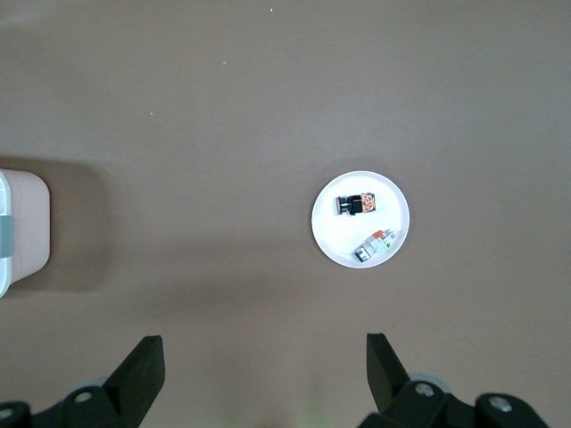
Which has more distance from the camera: the spot at column 372, row 387 or the spot at column 187, row 202? Tell me briefly.
Answer: The spot at column 187, row 202, by depth.
What's the z-distance of the spot at column 159, row 373 from the camera? Tell me briefly.
Answer: Maybe 146 mm.
Work out how far the spot at column 359, row 50 is from the camera's viewpoint. Tell me briefly.
Answer: Roughly 638 mm from the viewpoint.
What's the distance from my viewpoint to the spot at column 426, row 95? Answer in a sentence.
Answer: Its depth is about 645 mm.
